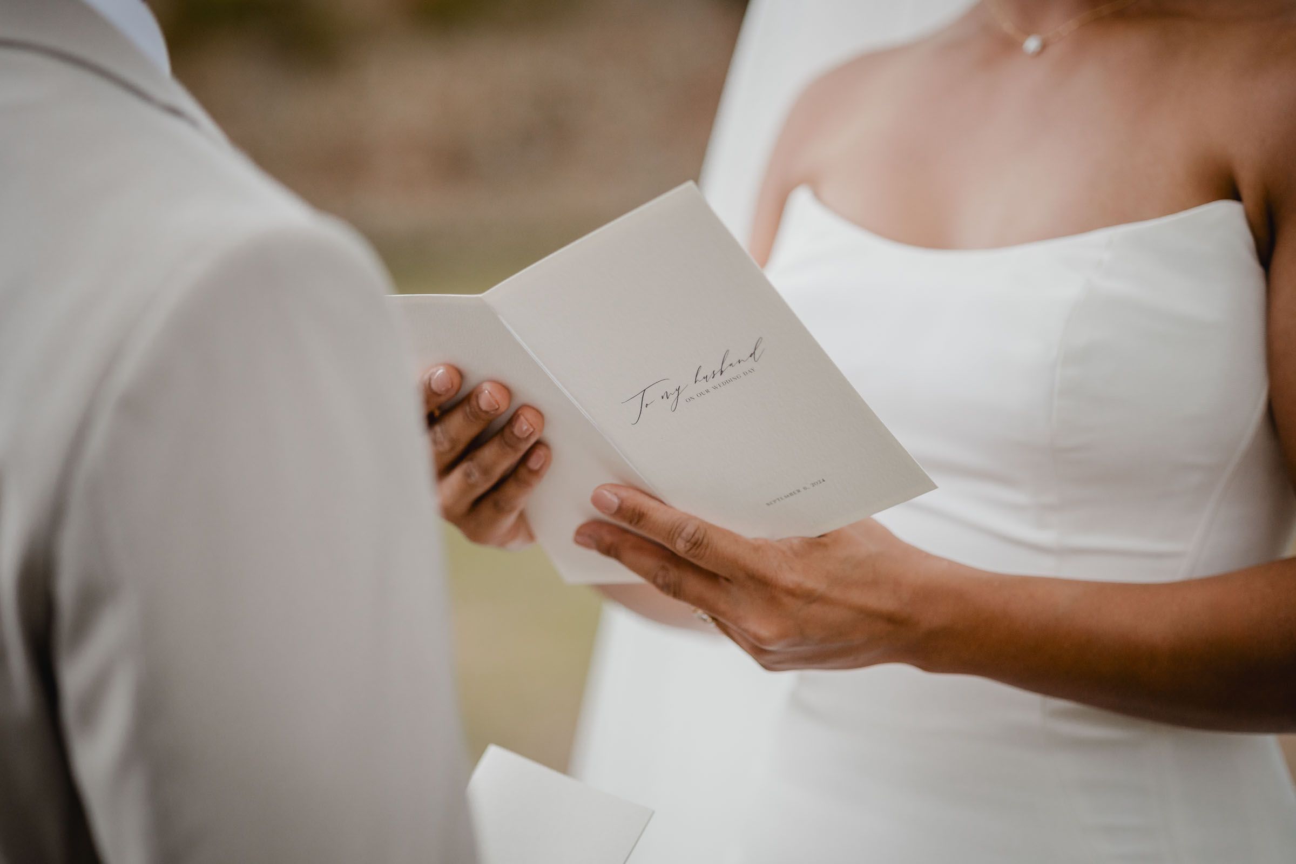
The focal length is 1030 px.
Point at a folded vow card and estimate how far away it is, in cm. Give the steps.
Pixel: (668, 385)
Endpoints: (399, 296), (920, 494)
Apparent size = √((920 − 399)² + (494 − 296)²) = 557 px
Real size ≈ 24.5 cm
Depth = focal length × real size / apparent size = 1030 × 24.5 / 557 = 45.3 cm
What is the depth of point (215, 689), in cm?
27.1
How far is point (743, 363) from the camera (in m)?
0.445
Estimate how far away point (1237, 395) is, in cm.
54.7
